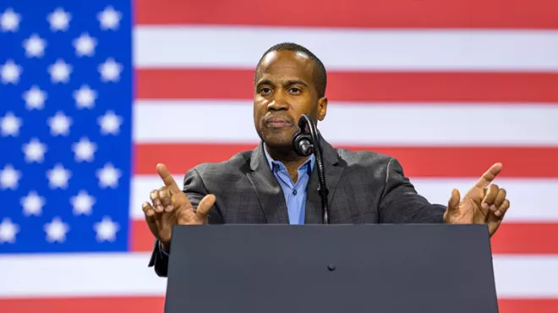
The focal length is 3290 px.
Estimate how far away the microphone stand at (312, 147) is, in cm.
683.2
